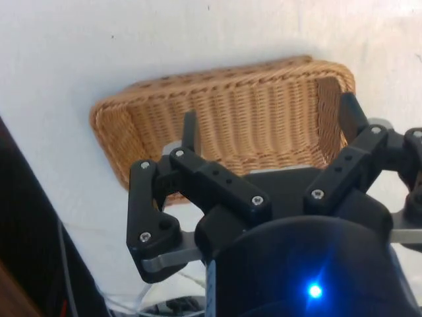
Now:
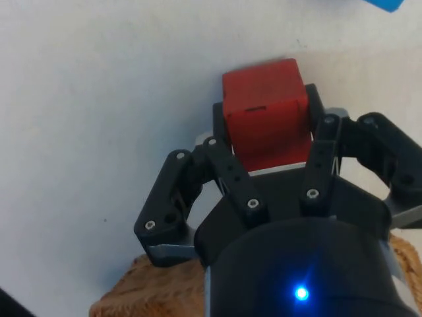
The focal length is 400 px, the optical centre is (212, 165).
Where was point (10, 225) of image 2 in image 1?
[26, 27]
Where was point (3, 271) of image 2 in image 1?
[2, 81]
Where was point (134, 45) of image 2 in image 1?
out of view
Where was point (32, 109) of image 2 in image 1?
out of view
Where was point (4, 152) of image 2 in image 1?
out of view
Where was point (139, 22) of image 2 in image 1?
out of view
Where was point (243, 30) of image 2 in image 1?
out of view
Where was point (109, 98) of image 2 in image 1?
out of view
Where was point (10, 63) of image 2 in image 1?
out of view
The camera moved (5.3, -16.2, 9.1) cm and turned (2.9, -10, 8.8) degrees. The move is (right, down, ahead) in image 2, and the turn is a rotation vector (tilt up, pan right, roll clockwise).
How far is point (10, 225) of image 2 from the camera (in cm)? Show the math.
In image 1: (26, 27)
Lens distortion: small
Without the rotation = (26, 27) rotated by (-2.9, 10, -8.8) degrees = (91, 80)
Shift in y = 80 − 225 = -145 px
Pixels from centre = 80 − 165 = -85 px
Depth = (focal length × move down − pixels from centre × move ahead) ÷ shift = (400 × (-16.2) − (-85) × 9.1) ÷ (-145) = (-6480 − (-773.5)) ÷ (-145) = -5706.5 ÷ (-145) = 39.4 cm
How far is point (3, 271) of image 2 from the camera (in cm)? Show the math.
In image 1: (2, 81)
Lens distortion: small
Without the rotation = (2, 81) rotated by (-2.9, 10, -8.8) degrees = (77, 132)
Shift in y = 132 − 271 = -139 px
Pixels from centre = 132 − 165 = -33 px
Depth = (focal length × move down − pixels from centre × move ahead) ÷ shift = (400 × (-16.2) − (-33) × 9.1) ÷ (-139) = (-6480 − (-300.3)) ÷ (-139) = -6179.7 ÷ (-139) = 44.5 cm
